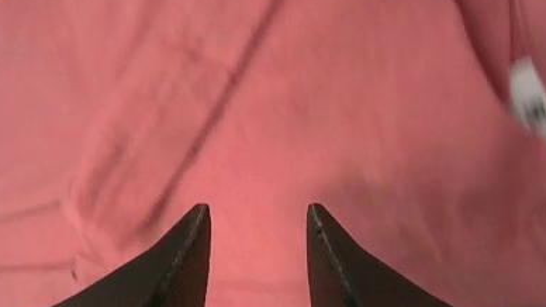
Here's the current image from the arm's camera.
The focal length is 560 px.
Operator: Would a person carrying the pink cloth at (x=291, y=14) over to the white label have to move it toward the right or the left side of the photo?
(A) right
(B) left
Robot: (A) right
Operator: Looking at this image, if the gripper moves 5 cm forward, will the fingertips stop short of the pink cloth at (x=291, y=14)?
(A) No
(B) Yes
Robot: (B) Yes
Operator: Would a 5 cm advance along the gripper axis move the fingertips beyond the level of the white label?
(A) No
(B) Yes
Robot: (B) Yes
Operator: In the photo, compared with the white label, is the pink cloth at (x=291, y=14) down or up?
(A) up
(B) down
Robot: (A) up
